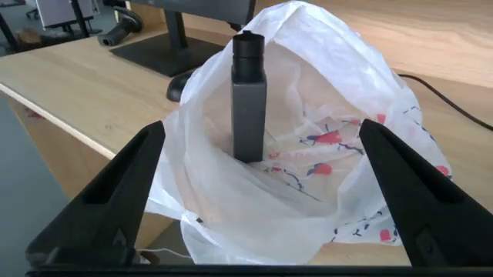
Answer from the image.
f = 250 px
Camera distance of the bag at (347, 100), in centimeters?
About 32.5 cm from the camera.
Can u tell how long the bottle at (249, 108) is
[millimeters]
135 mm or so.
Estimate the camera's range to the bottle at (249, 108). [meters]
The bottle at (249, 108) sits about 0.241 m away.
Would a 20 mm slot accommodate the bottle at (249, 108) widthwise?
no
